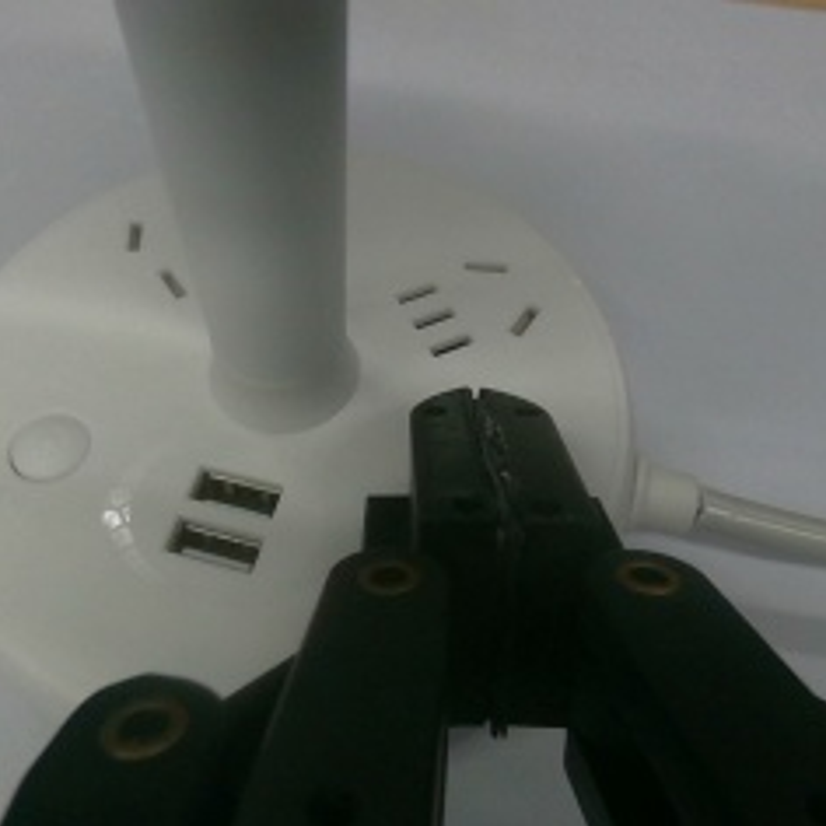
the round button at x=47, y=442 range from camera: 12 cm.
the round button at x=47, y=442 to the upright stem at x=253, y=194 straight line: 6 cm.
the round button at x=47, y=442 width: 1 cm.
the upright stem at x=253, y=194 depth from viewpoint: 9 cm.
